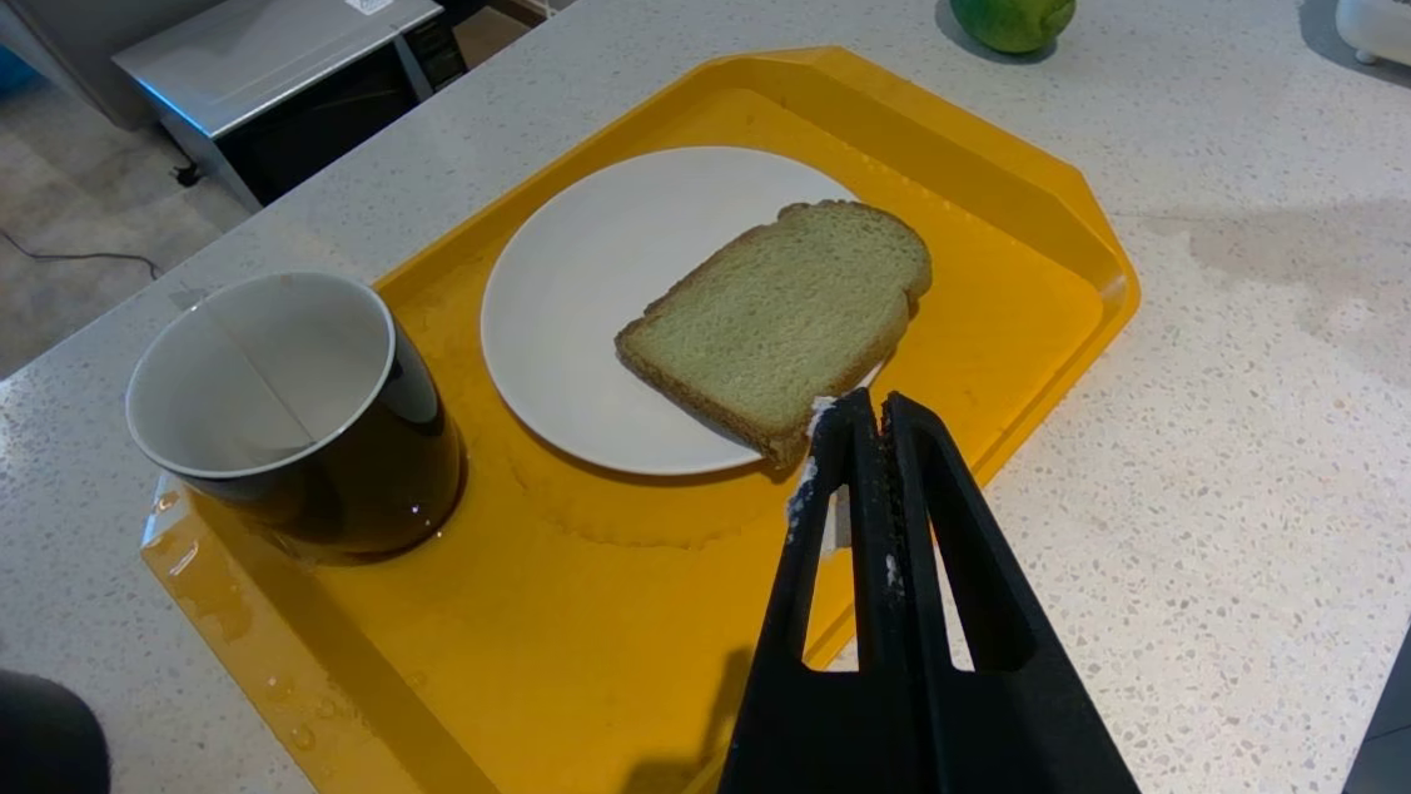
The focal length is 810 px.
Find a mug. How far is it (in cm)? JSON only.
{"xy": [286, 410], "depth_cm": 35.1}
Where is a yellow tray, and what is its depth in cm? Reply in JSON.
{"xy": [492, 679], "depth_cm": 32.1}
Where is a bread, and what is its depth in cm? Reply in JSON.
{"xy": [776, 324], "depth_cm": 36.8}
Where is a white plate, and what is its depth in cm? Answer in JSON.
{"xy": [626, 231], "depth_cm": 43.0}
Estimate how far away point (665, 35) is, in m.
0.535
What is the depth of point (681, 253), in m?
0.424
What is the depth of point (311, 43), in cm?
158.3
